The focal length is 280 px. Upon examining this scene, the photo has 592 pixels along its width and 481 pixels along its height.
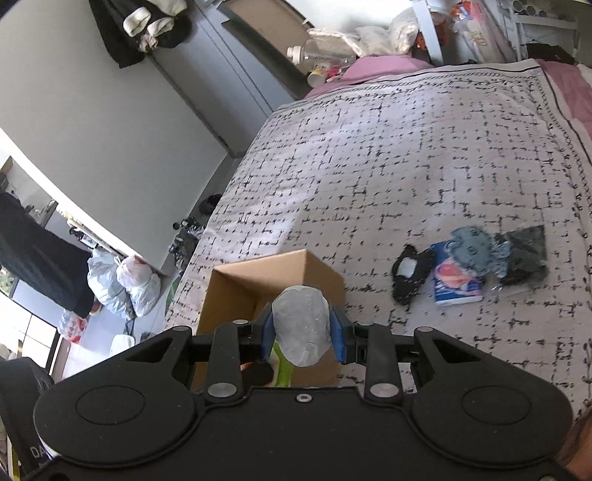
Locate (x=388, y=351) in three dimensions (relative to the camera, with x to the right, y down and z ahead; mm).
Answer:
(25, 32, 75)

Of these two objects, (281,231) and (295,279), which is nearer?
(295,279)

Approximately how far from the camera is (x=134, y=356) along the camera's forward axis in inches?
2.67

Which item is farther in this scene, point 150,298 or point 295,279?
point 150,298

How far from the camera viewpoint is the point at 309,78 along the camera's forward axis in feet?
2.709

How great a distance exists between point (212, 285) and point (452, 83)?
0.594 metres

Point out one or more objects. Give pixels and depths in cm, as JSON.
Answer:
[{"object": "patterned bedspread", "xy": [407, 148], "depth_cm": 42.2}, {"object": "dark bag", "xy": [525, 255], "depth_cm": 21.4}, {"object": "box", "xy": [266, 274], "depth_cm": 34.0}]

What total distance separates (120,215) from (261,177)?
1.033 meters

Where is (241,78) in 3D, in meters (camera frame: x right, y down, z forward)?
(-0.331, -0.876, 1.251)

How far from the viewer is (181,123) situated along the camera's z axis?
1464 mm

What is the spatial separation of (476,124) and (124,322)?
1875 mm

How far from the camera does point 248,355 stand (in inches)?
3.66

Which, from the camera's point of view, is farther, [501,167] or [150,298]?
[150,298]

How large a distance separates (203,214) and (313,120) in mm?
1115

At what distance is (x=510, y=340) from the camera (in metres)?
0.207

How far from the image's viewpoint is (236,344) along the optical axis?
3.11 inches

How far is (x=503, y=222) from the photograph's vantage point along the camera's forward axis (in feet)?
0.894

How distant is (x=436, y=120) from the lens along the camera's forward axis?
0.420m
